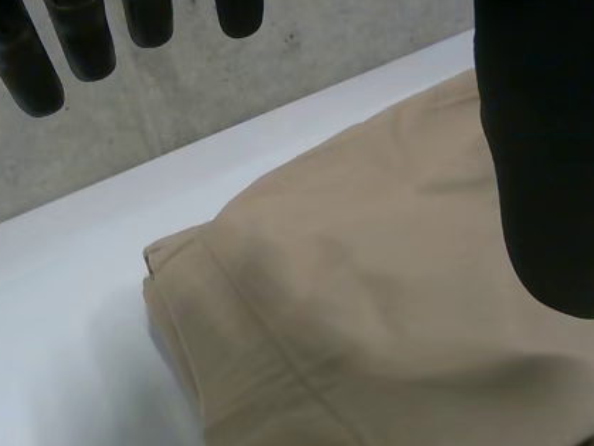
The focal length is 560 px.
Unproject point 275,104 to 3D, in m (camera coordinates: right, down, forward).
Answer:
(-0.028, -0.153, 0.716)

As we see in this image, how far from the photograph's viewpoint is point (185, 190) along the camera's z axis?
0.573 meters

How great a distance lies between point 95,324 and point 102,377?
2.21 inches

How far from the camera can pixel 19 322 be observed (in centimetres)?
42.1

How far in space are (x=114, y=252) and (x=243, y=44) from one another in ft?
1.059

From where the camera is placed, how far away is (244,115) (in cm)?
69.8

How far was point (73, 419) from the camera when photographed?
33.1 centimetres

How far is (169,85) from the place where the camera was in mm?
640

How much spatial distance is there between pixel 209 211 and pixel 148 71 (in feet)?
0.675

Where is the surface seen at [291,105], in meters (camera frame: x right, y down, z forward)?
(-0.008, -0.151, 0.720)

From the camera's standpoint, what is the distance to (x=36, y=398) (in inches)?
13.76

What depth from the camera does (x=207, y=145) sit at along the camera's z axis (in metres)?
0.656

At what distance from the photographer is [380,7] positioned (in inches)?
30.11

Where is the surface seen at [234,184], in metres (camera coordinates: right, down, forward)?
(-0.064, -0.039, 0.567)

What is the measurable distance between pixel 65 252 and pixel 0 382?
0.159 metres

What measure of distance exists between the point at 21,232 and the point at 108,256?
0.436ft

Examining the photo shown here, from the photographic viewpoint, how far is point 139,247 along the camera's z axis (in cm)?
48.9

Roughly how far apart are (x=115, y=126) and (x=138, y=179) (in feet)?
0.221
